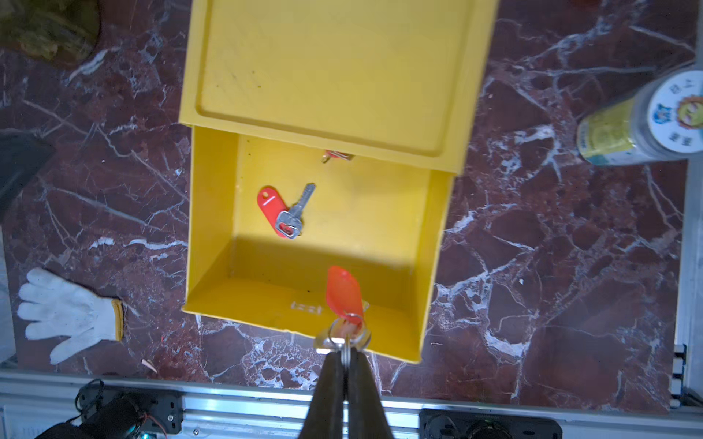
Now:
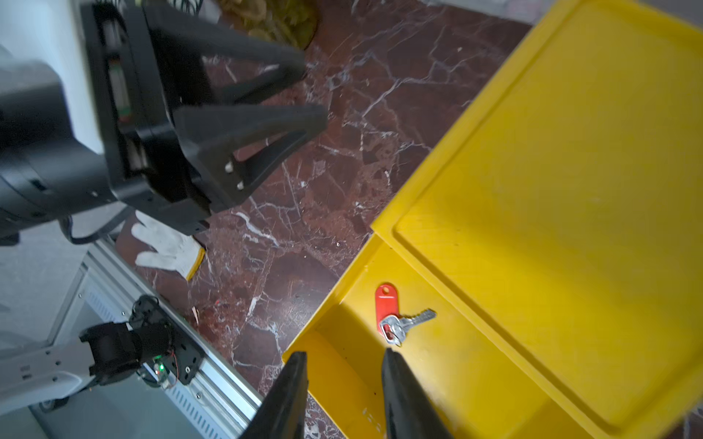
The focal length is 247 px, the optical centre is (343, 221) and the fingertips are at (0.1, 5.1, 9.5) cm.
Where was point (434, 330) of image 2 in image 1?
[321, 200]
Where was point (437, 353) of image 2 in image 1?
[334, 218]
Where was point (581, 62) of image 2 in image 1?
out of view
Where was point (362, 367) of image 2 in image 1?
[286, 278]
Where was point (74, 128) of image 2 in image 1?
out of view
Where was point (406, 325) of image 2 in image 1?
[297, 212]
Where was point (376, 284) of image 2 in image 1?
[255, 196]
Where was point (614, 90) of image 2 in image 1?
out of view
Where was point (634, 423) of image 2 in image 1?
[446, 134]
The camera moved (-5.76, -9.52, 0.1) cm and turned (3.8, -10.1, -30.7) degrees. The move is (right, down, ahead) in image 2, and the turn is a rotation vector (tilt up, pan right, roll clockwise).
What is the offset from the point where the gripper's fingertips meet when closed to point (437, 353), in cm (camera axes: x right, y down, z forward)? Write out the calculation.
Match in image 1: (334, 218)
Lens distortion: small, but non-square pixels can throw off triangulation
Estimated depth ≈ 22.6 cm
Right of the camera ≈ 8.6 cm
Down from the camera ≈ 11.3 cm
From the fingertips = (right, down, depth) - fingertips = (8.6, 11.3, 22.6) - (0.1, 5.1, 9.5) = (8.5, 6.2, 13.1) cm
Is that point where the fingertips would close? no
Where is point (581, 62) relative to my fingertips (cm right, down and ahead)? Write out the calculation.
Match in image 1: out of view, so can't triangulate
Estimated depth ≈ 15.3 cm
Right of the camera ≈ 14.8 cm
Down from the camera ≈ -9.2 cm
From the fingertips = (right, down, depth) - fingertips = (14.8, -9.2, 15.3) - (0.1, 5.1, 9.5) = (14.7, -14.3, 5.8) cm
Is that point where the fingertips would close? no
